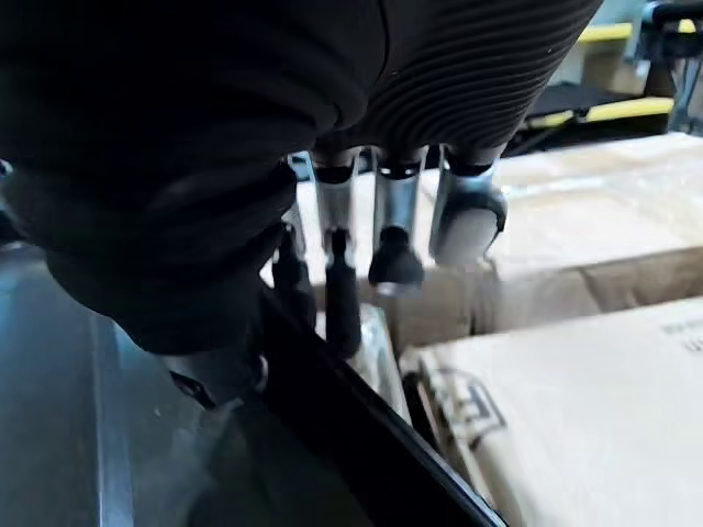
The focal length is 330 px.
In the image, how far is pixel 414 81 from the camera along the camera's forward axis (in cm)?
6.4

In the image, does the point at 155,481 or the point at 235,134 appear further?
the point at 155,481

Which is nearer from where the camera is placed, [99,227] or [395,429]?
[99,227]

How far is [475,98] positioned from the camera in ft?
0.216

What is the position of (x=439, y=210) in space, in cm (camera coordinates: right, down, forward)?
(2.9, -2.0, 9.8)

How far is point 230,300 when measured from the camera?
2.59 inches

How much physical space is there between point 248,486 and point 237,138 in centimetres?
9.8

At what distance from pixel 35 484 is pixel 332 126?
0.496 ft

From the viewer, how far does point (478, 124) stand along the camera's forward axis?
0.238 feet

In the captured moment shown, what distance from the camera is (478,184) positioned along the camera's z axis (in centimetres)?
8.9

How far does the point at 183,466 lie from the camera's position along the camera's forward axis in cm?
10.7

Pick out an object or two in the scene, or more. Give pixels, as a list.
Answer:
- brown cardboard boxes (592,416)

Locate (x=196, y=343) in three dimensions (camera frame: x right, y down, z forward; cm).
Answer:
(-3.0, 1.3, 6.8)

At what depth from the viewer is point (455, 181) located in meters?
0.089

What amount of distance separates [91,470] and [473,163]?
15.6 cm

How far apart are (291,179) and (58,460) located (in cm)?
13.5

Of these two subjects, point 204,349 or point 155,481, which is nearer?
point 204,349

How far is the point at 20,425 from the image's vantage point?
0.129 metres
